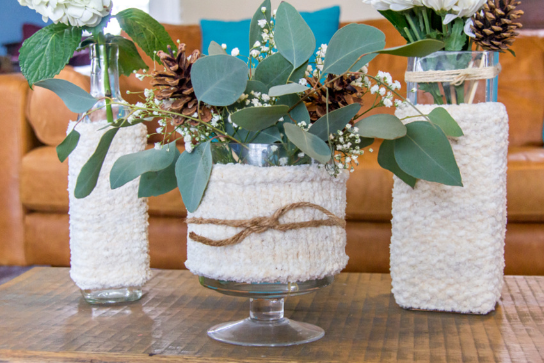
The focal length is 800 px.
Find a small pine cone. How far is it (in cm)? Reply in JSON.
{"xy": [178, 86], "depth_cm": 72.2}
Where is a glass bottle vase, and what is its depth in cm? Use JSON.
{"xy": [105, 207], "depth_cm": 87.3}
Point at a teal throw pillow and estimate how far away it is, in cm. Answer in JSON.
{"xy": [242, 30], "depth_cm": 191.4}
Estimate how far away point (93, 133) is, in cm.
86.9
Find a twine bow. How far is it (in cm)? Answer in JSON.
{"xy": [263, 225], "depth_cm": 72.0}
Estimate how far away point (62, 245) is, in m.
1.655
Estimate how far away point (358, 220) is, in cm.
154.7
